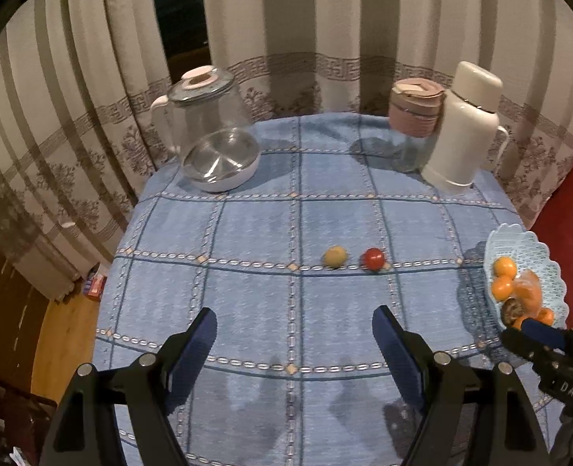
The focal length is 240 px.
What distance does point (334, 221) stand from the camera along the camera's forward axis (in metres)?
0.351

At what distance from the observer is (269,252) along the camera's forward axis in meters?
0.331

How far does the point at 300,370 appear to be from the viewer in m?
0.236

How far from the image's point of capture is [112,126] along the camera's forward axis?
1.364 feet

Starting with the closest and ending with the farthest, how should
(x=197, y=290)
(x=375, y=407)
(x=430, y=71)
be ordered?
(x=375, y=407) → (x=197, y=290) → (x=430, y=71)

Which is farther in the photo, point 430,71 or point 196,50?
point 196,50

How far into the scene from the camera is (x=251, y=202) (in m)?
0.392

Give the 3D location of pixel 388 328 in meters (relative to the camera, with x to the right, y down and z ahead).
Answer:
(0.045, 0.042, 0.095)

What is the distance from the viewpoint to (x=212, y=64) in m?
0.384

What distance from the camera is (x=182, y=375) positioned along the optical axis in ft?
0.239

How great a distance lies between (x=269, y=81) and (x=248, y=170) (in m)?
0.250

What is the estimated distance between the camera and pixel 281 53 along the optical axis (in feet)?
1.395

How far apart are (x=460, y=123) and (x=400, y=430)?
0.440m

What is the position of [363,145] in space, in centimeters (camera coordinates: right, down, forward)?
(15.8, -18.4, 46.8)

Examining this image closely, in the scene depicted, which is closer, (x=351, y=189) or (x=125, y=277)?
(x=125, y=277)

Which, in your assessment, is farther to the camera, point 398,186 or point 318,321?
point 398,186

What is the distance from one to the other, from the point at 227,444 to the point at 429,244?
377 millimetres

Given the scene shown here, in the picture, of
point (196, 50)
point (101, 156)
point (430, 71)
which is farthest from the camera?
point (101, 156)

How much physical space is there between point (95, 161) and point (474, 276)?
2.894 ft

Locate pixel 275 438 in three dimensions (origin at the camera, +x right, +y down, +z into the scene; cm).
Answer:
(-1.4, 21.5, 18.7)

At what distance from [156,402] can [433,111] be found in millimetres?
445

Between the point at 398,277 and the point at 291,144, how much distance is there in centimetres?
33.2

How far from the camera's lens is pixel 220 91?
0.955 ft
